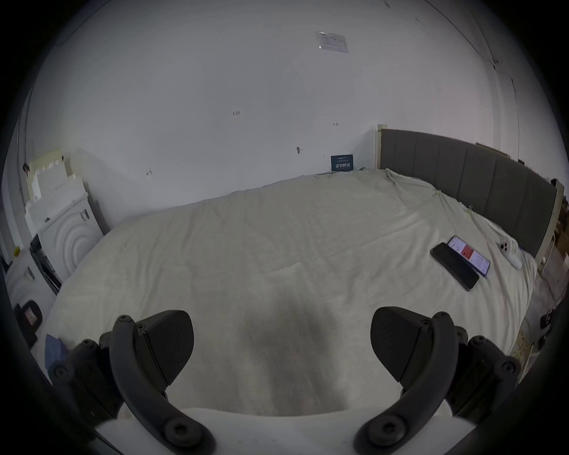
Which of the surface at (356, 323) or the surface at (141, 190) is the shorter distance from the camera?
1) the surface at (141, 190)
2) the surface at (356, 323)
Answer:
2) the surface at (356, 323)
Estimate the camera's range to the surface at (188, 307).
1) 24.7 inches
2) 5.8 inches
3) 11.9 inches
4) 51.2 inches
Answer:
3) 11.9 inches
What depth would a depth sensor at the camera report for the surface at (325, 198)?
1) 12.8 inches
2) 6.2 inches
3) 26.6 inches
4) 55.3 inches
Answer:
3) 26.6 inches
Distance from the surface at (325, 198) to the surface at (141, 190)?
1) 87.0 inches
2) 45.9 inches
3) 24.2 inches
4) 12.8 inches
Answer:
2) 45.9 inches
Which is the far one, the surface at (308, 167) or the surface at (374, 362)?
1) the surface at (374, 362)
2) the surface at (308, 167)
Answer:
2) the surface at (308, 167)
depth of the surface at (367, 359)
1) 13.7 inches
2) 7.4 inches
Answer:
2) 7.4 inches
